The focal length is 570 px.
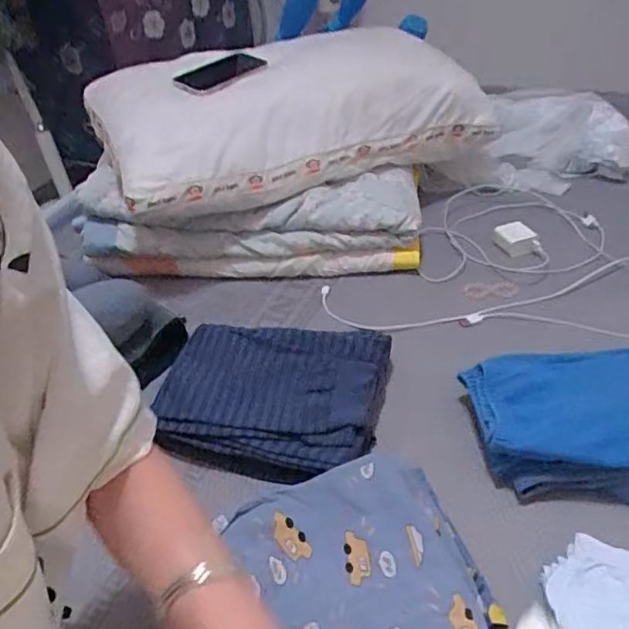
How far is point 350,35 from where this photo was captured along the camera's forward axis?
1.095 meters

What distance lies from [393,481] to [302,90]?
0.724 metres

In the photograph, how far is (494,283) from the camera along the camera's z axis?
875 millimetres

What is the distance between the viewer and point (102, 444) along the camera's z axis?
1.136 feet

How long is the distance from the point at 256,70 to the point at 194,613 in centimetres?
91.7

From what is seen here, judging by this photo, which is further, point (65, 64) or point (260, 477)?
point (65, 64)

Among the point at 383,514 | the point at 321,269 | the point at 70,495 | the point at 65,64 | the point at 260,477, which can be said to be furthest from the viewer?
the point at 65,64

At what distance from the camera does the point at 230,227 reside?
2.972 ft

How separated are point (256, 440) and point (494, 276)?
1.569 feet

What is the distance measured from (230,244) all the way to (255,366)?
0.280 meters

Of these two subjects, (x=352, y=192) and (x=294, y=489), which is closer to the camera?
(x=294, y=489)

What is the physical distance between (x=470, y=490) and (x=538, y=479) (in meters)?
0.256

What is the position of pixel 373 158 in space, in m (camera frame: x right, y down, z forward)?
(0.098, -0.259, 0.941)

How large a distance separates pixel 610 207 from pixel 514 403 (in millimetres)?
636

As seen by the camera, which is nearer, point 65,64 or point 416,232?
point 416,232

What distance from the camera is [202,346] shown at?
73.0 cm

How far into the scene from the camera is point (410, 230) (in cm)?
88.2

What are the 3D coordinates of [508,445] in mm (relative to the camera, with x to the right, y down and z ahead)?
(202, 136, 590)

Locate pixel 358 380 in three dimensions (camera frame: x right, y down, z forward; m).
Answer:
(0.053, 0.078, 0.672)

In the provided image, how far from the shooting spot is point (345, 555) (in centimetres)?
49.9

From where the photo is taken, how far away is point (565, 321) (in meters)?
0.803

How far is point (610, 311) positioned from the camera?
79.6cm

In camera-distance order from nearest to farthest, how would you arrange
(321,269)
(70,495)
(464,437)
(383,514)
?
(70,495) → (383,514) → (464,437) → (321,269)
